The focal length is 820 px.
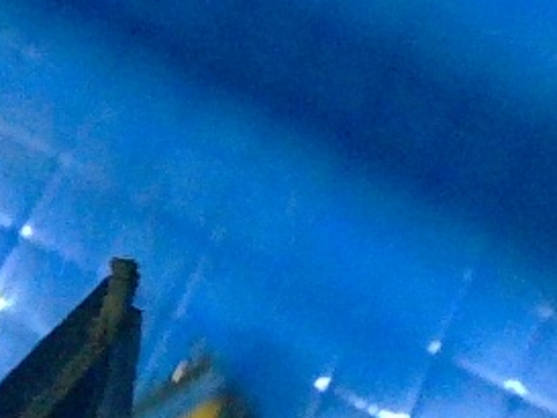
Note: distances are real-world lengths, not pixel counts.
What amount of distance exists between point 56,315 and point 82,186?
0.032 m

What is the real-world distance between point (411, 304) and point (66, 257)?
0.288 feet

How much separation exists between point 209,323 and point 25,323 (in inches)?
1.76

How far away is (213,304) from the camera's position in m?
0.210

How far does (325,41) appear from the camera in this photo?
0.215m

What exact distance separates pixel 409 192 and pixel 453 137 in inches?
0.74

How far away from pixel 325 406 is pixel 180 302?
44 mm

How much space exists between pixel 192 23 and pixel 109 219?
5.5 cm

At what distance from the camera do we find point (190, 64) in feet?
0.703

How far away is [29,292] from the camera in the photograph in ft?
0.680

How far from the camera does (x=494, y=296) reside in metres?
0.217

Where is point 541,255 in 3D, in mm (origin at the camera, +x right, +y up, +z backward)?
(69, -12, -218)

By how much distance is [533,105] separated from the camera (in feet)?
0.712

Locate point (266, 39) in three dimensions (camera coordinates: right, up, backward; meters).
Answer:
(-0.003, 0.044, -0.215)

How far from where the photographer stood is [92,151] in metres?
0.211

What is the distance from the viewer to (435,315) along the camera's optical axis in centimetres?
21.5

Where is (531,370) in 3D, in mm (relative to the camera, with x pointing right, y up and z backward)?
(65, -41, -216)

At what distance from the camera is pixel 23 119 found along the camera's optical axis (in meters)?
0.211
